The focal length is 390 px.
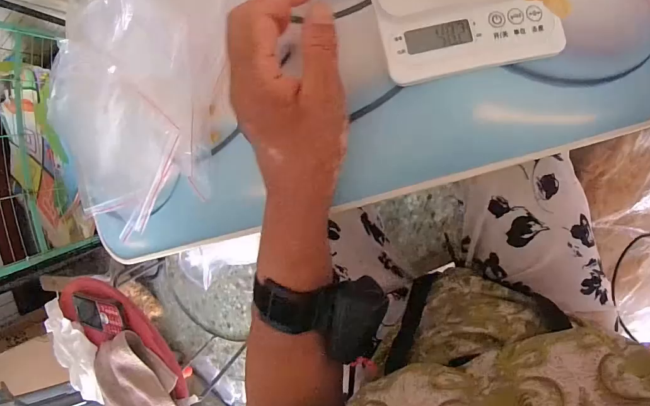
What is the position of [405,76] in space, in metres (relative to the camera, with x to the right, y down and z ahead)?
(0.054, -0.087, 0.255)

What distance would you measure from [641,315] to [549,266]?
233mm

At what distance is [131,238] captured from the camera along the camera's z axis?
37.4cm

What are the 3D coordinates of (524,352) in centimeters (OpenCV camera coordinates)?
(13.7, 11.4, 24.1)

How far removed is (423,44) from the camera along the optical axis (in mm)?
249

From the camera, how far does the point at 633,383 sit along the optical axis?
0.552ft

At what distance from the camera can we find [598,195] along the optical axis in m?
0.390

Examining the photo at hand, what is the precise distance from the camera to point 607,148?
1.219 feet

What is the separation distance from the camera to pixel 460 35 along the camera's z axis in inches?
9.65

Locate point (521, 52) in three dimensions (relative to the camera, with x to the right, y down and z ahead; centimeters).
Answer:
(13.6, -10.8, 23.6)

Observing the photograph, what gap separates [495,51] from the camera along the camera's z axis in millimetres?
239

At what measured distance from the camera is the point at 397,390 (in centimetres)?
25.2

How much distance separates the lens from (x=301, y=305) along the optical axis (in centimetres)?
26.8
